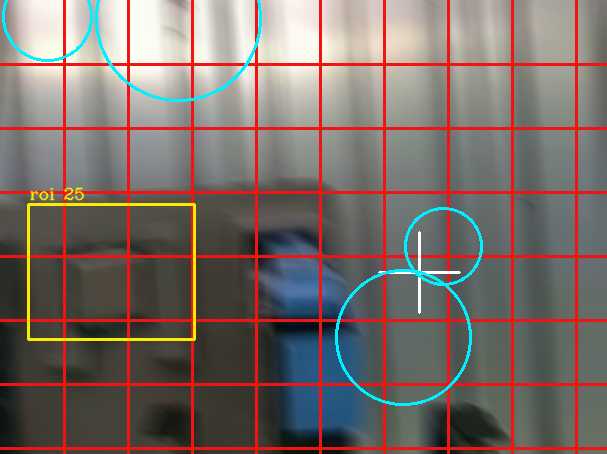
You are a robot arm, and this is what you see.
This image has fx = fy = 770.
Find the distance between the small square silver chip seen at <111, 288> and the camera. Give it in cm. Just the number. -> 34.5
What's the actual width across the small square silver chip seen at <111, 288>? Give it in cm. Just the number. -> 3.1
